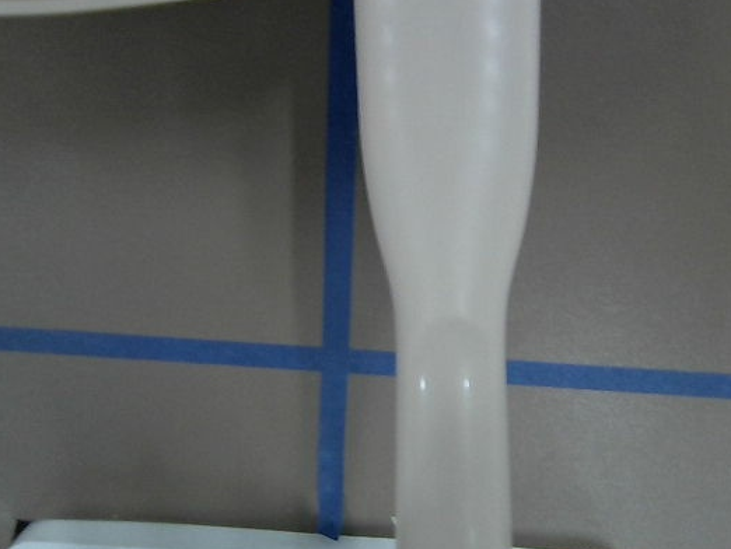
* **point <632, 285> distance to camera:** 222 millimetres
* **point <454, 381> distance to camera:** 128 millimetres
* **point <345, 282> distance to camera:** 230 millimetres
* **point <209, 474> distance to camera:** 262 millimetres
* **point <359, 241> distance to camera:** 224 millimetres
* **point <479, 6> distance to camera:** 123 millimetres
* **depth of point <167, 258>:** 231 millimetres
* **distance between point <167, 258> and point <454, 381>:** 137 millimetres
